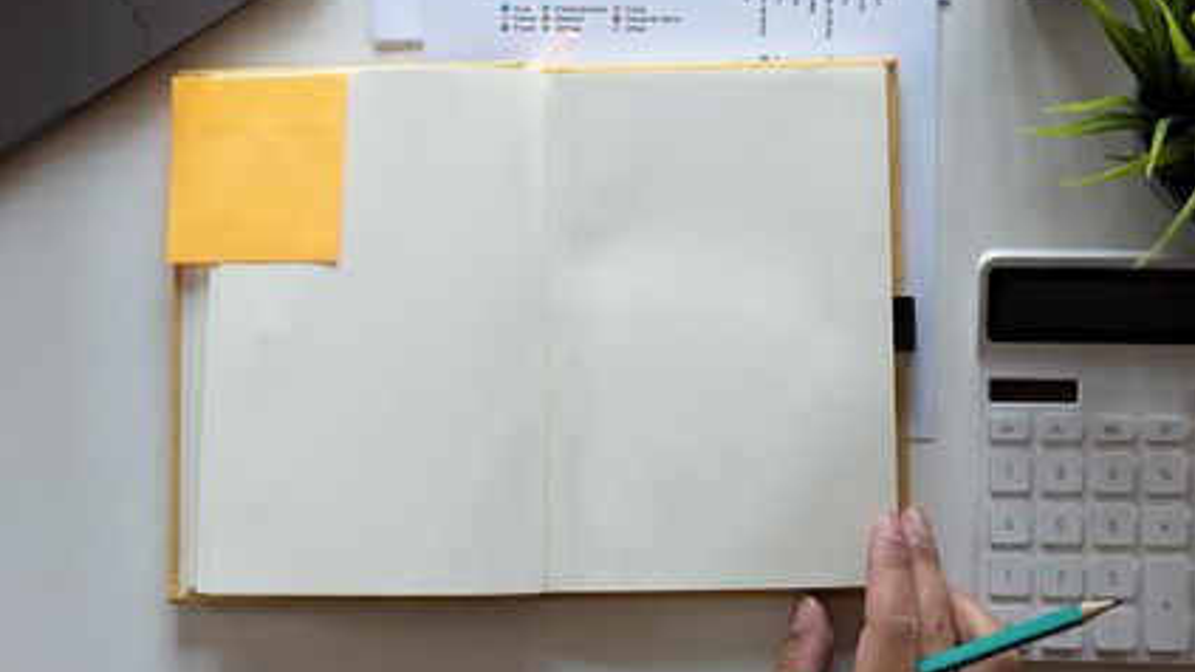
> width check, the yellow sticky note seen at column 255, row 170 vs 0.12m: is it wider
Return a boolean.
False
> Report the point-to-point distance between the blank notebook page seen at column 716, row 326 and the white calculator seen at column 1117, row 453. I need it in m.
Approximately 0.172m.
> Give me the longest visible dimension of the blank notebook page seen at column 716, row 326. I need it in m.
It measures roughly 0.213m.
